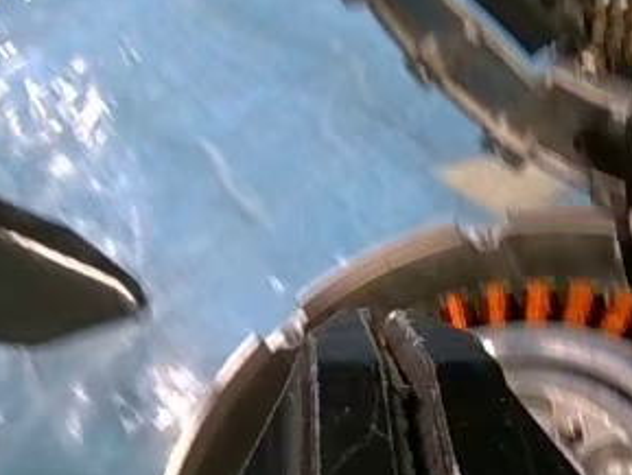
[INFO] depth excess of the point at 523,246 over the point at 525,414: 58 mm
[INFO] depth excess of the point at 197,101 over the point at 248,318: 76 mm
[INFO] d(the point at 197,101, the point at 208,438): 159 mm
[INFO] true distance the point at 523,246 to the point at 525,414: 61 mm
